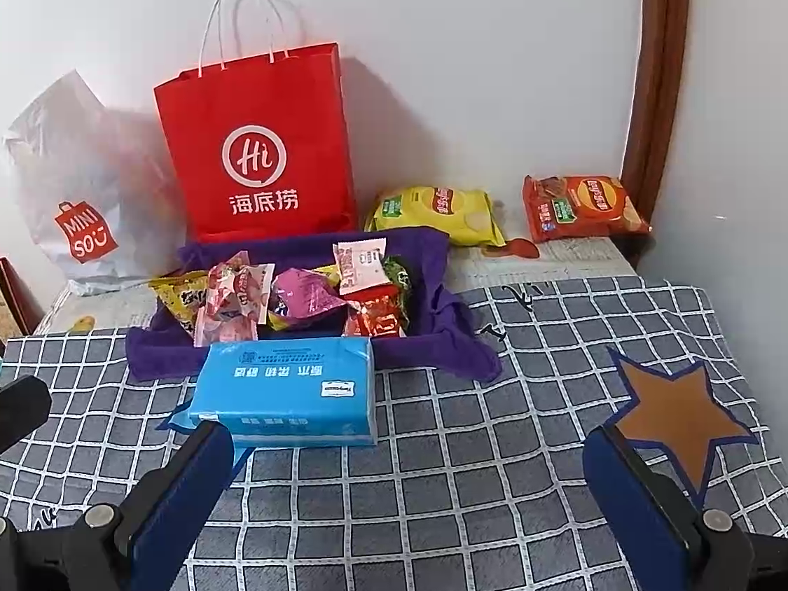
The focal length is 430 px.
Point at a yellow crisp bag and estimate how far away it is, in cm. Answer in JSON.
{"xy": [464, 215], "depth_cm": 59.0}
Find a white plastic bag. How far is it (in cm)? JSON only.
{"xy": [98, 193], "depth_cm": 43.6}
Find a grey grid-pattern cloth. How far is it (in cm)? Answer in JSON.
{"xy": [452, 557], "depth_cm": 27.3}
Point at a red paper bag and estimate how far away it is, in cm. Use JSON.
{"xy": [253, 130], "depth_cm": 46.4}
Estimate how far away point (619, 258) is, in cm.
57.1
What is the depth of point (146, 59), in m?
0.456
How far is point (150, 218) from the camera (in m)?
0.506
